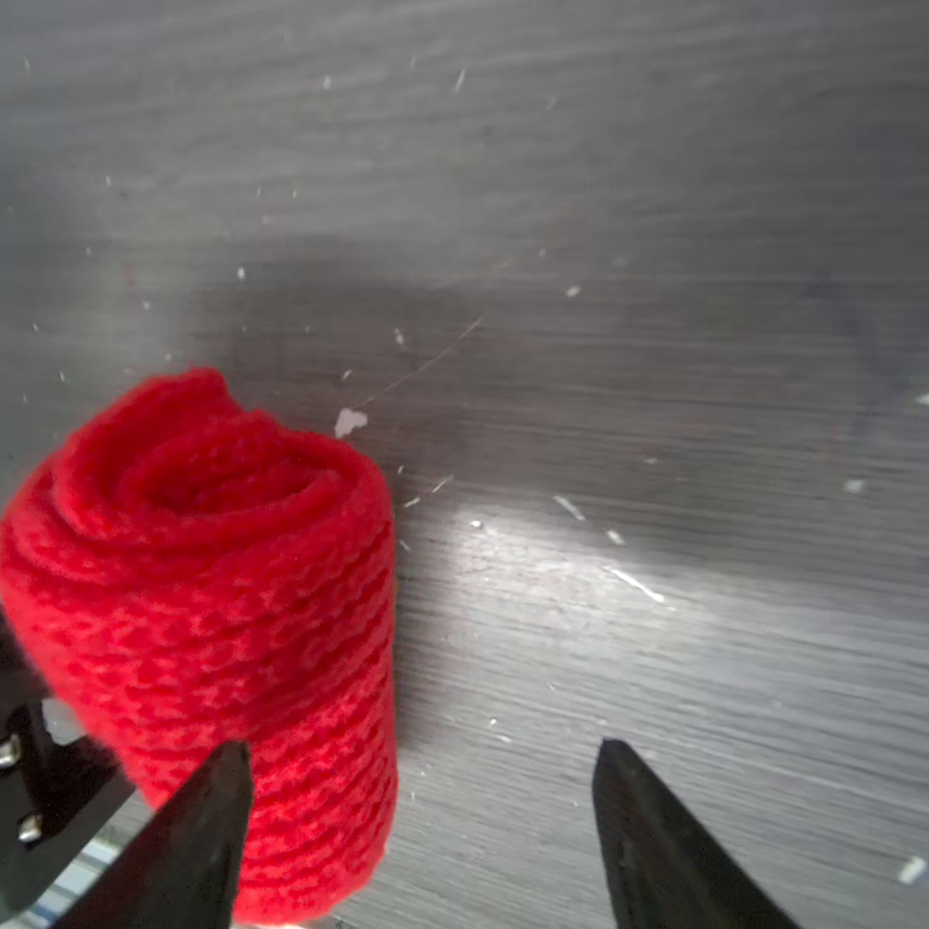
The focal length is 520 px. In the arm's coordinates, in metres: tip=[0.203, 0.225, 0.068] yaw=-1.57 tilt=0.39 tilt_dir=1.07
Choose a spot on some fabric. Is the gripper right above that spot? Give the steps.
Fabric: pixel (193, 556)
Where the gripper would land: (513, 601)
Offset right in the image: about -0.046 m
Offset up in the image: about 0.034 m
Image right, in the arm's axes = (cos(yaw), sin(yaw)) = (cos(-1.57), sin(-1.57)) = (0.001, -1.000)
Image up, in the arm's axes = (-sin(yaw), cos(yaw)) = (1.000, 0.001)
Move = offset right * image right + offset up * image up = -0.046 * (0.001, -1.000) + 0.034 * (1.000, 0.001) = (0.034, 0.046) m
New position = tip + move = (0.203, 0.225) + (0.034, 0.046) = (0.237, 0.271) m
Distance to move = sqrt(0.034^2 + 0.046^2) = 0.057 m
Lined up (within 0.02 m)? 0.057 >= 0.02, so no
